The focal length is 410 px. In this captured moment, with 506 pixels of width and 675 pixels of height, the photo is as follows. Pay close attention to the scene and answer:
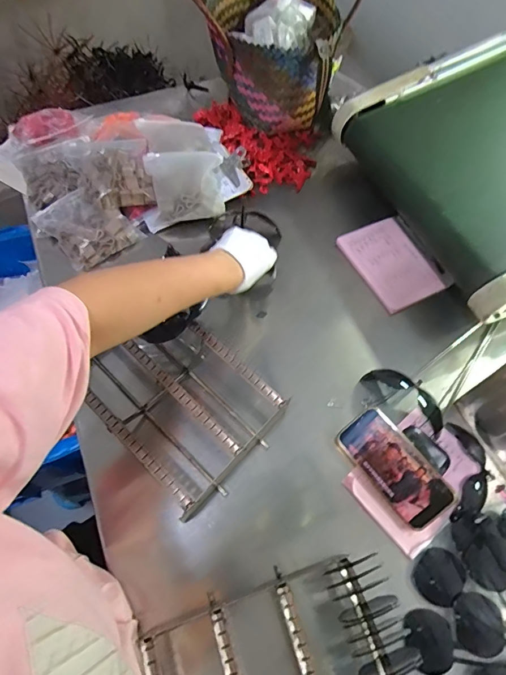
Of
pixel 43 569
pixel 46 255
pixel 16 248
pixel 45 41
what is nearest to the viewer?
pixel 43 569

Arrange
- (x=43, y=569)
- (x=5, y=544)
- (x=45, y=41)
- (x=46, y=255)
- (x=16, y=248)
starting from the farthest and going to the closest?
(x=45, y=41), (x=16, y=248), (x=46, y=255), (x=43, y=569), (x=5, y=544)

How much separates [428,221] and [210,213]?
387 millimetres

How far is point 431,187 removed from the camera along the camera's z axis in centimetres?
69.2

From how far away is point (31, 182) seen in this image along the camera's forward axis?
76.6 cm

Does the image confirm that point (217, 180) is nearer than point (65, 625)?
No

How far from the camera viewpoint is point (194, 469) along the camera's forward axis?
573mm

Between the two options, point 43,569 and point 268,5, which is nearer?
point 43,569

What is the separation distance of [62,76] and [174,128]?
86.5 cm

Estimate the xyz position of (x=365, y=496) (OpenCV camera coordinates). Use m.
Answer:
(0.154, 0.216, 0.564)

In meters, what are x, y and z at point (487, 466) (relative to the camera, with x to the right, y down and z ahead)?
(0.334, 0.184, 0.592)

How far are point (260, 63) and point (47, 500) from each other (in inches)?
38.20

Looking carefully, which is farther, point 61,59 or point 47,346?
point 61,59

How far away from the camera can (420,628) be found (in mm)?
564

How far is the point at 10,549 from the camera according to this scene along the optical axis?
0.275 metres

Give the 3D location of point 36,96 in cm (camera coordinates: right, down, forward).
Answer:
(-80.9, -90.0, 154.8)

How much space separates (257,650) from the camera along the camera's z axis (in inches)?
18.80

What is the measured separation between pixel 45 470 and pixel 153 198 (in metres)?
0.591

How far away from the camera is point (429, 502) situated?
0.543 m

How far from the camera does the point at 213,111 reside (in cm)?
92.8

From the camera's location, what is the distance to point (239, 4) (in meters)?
0.867

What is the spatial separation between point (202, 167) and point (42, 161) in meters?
0.307

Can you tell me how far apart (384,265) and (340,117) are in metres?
0.305
